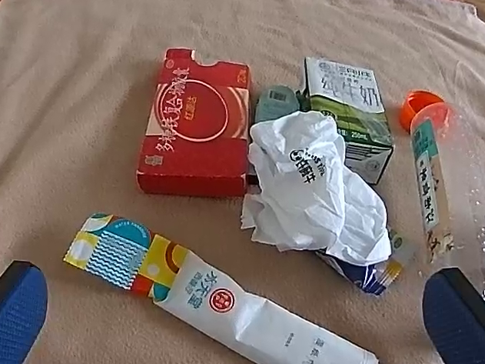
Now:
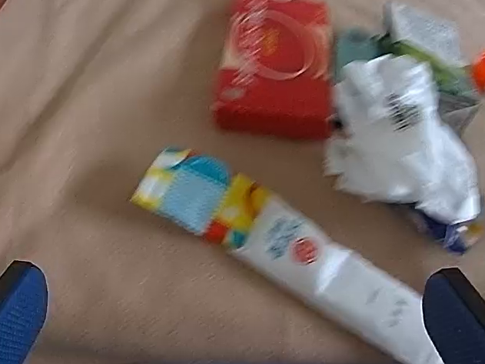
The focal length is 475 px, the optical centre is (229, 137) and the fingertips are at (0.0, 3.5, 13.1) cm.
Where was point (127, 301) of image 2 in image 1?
[65, 352]
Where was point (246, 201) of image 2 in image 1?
[166, 258]
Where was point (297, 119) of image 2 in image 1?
[215, 179]
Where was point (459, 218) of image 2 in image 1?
[370, 261]
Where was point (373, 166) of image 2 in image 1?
[281, 218]
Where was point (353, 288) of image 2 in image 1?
[270, 332]
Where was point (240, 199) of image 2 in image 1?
[160, 257]
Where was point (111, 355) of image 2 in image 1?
out of view
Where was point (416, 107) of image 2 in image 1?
[321, 159]
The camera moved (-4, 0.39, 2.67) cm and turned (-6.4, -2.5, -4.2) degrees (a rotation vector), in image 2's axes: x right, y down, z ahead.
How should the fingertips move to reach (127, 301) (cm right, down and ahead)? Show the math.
Same point in image 1: (65, 352)
Lens distortion: too large to triangulate
Depth by eye ≈ 24.0 cm
Right of the camera ≈ -5.5 cm
Down from the camera ≈ 8.8 cm
Offset = (right, down, depth) - fingertips = (-5.5, 8.8, 24.0) - (0.0, 3.5, 13.1) = (-5.5, 5.3, 10.9) cm
If I closed now, would that point be between the fingertips? no
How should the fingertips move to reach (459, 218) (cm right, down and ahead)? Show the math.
Same point in image 1: (370, 261)
Lens distortion: too large to triangulate
Depth by eye ≈ 26.1 cm
Right of the camera ≈ 13.9 cm
Down from the camera ≈ 4.9 cm
Offset = (right, down, depth) - fingertips = (13.9, 4.9, 26.1) - (0.0, 3.5, 13.1) = (13.9, 1.4, 13.0) cm
If I closed now, would that point be between the fingertips? no
